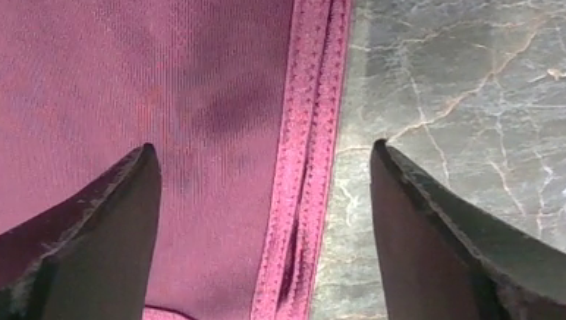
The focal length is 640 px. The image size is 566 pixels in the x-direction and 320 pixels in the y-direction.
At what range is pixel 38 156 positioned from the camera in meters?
0.18

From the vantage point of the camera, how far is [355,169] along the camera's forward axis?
180mm

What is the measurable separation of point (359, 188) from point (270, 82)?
0.05 meters

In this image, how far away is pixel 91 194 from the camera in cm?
11.2

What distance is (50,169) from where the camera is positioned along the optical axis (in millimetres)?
183

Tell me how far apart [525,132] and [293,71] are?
0.215ft

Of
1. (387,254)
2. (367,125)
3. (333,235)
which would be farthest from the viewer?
(333,235)

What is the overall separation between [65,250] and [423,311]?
0.182 ft

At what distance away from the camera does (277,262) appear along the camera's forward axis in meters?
0.20

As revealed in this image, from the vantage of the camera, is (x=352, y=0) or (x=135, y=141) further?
(x=135, y=141)

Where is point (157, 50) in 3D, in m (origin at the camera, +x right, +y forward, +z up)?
(-0.031, 0.152, 0.027)

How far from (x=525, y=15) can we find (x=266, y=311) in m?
0.13

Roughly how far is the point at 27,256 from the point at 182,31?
77mm

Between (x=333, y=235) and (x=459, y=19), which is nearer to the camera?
(x=459, y=19)

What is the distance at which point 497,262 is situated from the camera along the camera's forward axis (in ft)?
0.28

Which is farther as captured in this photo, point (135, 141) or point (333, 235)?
point (333, 235)

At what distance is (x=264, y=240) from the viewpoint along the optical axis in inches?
7.85

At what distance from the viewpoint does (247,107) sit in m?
0.16

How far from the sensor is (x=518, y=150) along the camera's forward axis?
0.569ft

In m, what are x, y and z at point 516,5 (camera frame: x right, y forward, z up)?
(0.053, 0.141, 0.035)

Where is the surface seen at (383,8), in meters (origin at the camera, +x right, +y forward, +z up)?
(0.023, 0.142, 0.035)

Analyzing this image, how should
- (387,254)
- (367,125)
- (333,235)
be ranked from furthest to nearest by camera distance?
(333,235), (367,125), (387,254)
